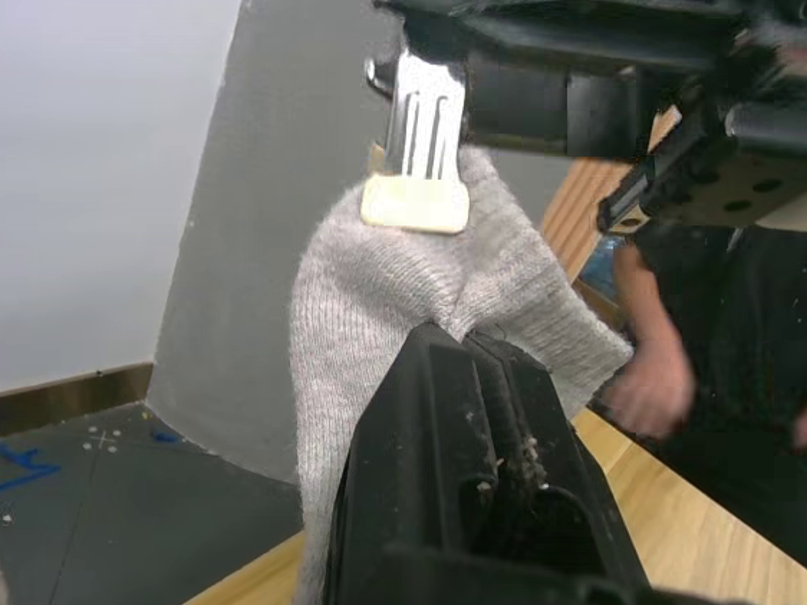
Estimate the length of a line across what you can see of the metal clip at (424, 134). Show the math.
Physical span ≈ 3.1 cm
Edge pixels: (412, 229), (434, 64)
Apparent span = √((434 - 412)² + (229 - 64)²) = 166 px
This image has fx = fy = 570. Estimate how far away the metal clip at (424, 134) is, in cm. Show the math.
Depth = focal length × physical span / apparent span = 570 × 3.1 / 166 = 10.6 cm
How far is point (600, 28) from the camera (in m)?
0.089
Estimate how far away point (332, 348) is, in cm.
9.4
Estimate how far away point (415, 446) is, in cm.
6.2
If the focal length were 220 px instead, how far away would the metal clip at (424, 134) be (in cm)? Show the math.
Depth = focal length × physical span / apparent span = 220 × 3.1 / 166 = 4.1 cm
